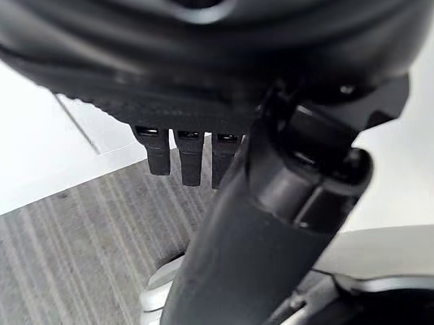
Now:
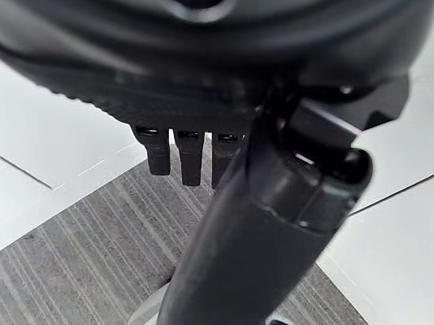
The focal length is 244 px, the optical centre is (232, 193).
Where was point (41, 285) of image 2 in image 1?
[66, 246]
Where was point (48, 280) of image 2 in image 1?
[73, 242]
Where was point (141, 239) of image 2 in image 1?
[170, 220]
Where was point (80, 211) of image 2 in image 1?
[115, 181]
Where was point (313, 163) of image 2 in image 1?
on the gripper
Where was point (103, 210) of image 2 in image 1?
[138, 185]
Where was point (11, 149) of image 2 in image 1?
[80, 108]
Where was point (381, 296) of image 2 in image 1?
hidden
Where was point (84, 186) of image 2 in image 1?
[126, 157]
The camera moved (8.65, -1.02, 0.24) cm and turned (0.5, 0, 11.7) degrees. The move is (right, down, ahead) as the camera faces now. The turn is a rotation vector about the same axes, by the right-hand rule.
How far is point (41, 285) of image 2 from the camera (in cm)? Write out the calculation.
Match in image 1: (66, 246)
Lens distortion: small
Without the rotation = (66, 246) rotated by (-0.5, 0, -11.7) degrees = (80, 281)
Shift in x = 80 − 41 = 39 px
Pixels from centre = 80 − 232 = -152 px
Depth = (focal length × move right − pixels from centre × move ahead) ÷ shift = (244 × 8.65 − (-152) × 0.24) ÷ 39 = (2110.6 − (-36.48)) ÷ 39 = 2147.08 ÷ 39 = 55.1 cm
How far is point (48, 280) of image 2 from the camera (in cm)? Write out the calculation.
Match in image 1: (73, 242)
Lens distortion: small
Without the rotation = (73, 242) rotated by (-0.5, 0, -11.7) degrees = (86, 276)
Shift in x = 86 − 48 = 38 px
Pixels from centre = 86 − 232 = -146 px
Depth = (focal length × move right − pixels from centre × move ahead) ÷ shift = (244 × 8.65 − (-146) × 0.24) ÷ 38 = (2110.6 − (-35.04)) ÷ 38 = 2145.64 ÷ 38 = 56.5 cm
